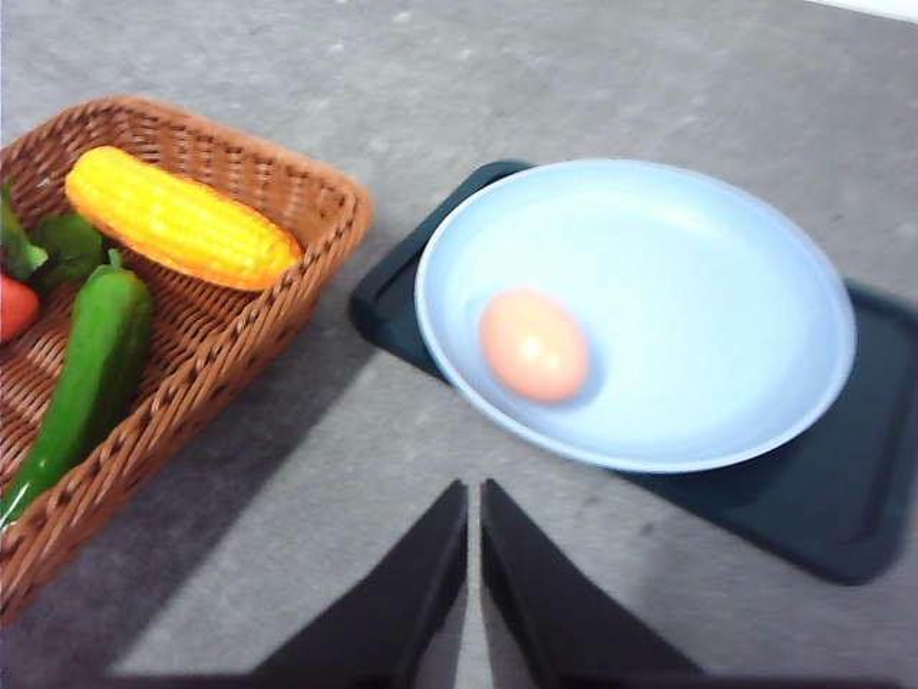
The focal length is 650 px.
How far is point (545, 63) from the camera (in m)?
0.494
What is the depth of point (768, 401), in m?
0.285
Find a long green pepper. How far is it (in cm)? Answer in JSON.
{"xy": [112, 307], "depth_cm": 28.0}
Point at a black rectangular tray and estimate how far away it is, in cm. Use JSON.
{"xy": [824, 501], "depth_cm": 26.5}
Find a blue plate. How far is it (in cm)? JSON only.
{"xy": [712, 309], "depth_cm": 32.5}
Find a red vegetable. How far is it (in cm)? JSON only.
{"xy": [17, 297], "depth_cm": 29.4}
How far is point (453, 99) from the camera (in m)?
0.464
